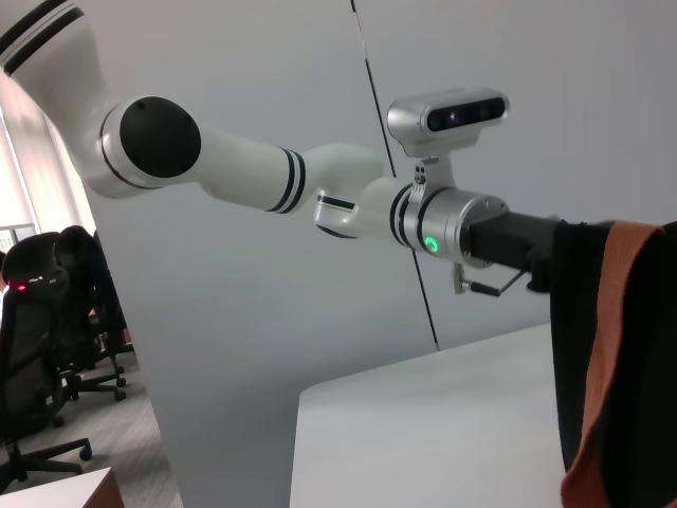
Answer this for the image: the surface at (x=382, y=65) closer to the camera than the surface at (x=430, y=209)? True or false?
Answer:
False.
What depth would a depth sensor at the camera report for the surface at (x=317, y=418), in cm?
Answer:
73.5 cm.
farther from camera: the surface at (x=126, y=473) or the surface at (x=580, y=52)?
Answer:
The surface at (x=126, y=473).
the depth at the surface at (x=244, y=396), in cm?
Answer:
87.7 cm.
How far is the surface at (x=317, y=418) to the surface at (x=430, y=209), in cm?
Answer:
34.1 cm.
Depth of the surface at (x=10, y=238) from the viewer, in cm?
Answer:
467.3 cm.
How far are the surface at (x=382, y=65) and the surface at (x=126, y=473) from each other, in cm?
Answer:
209.9 cm.
